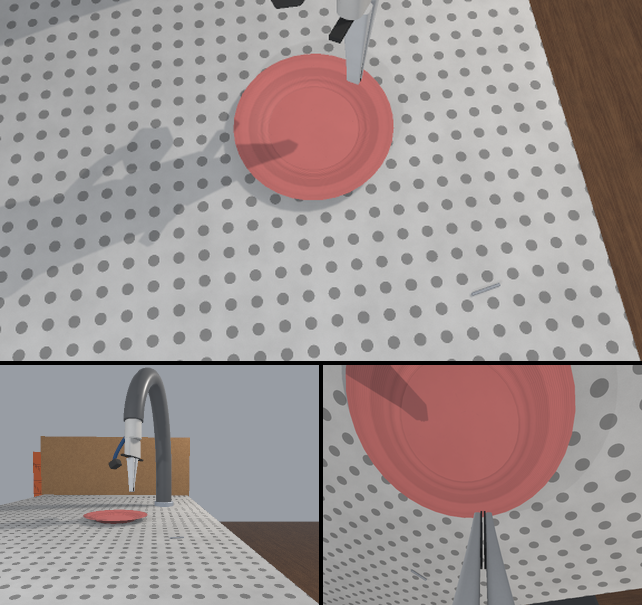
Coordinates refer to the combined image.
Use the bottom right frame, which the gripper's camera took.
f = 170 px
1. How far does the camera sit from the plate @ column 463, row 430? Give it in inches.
Maybe 6.8 inches.
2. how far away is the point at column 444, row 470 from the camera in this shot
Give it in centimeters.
Around 20.0 centimeters.
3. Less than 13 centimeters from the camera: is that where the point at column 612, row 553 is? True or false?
false
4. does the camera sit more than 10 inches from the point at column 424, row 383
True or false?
false
